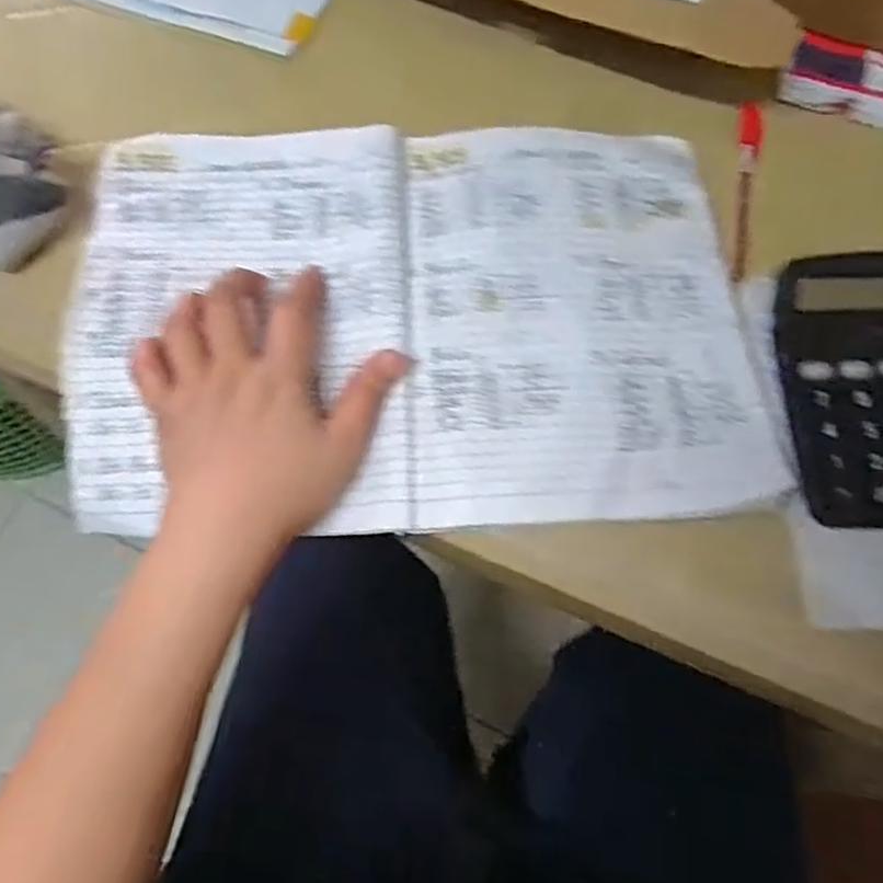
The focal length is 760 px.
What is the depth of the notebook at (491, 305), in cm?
43.3
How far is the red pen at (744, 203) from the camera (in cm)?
48.0
